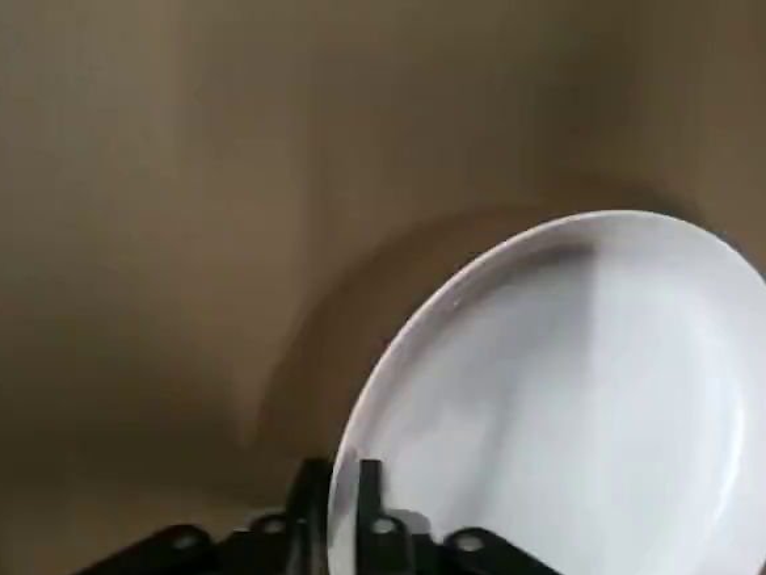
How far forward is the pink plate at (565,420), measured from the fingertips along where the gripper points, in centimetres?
~3.1 centimetres
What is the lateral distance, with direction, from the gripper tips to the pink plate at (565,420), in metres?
right 0.078 metres
